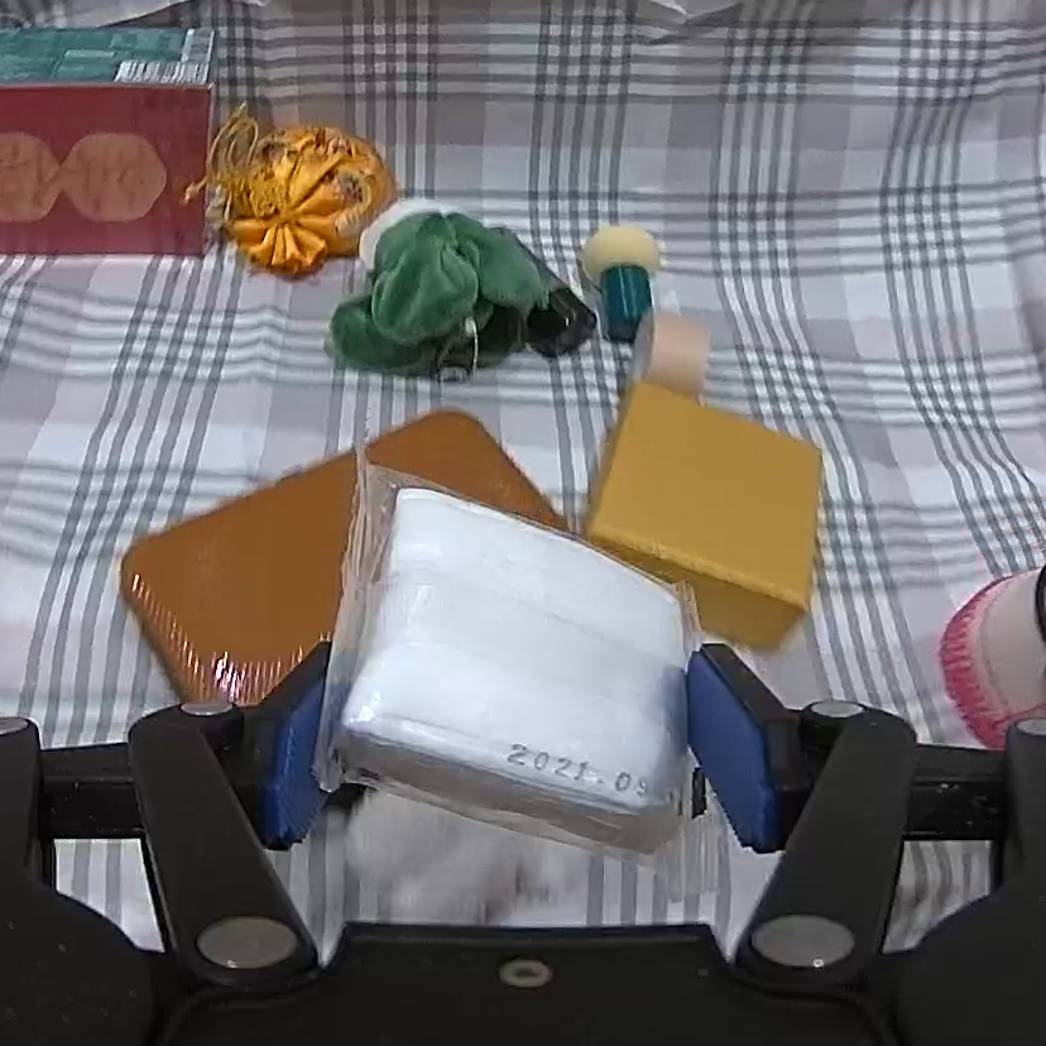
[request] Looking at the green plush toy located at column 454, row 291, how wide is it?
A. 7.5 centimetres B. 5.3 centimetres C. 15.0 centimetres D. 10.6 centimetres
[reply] A.
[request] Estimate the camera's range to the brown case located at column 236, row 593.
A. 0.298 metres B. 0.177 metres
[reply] A.
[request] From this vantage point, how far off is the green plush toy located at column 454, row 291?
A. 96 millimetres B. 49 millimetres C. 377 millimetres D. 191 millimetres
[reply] C.
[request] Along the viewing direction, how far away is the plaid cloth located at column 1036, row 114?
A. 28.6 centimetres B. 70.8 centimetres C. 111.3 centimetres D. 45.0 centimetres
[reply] D.
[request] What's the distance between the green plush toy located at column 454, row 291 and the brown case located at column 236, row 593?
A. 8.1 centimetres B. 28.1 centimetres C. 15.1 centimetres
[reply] C.
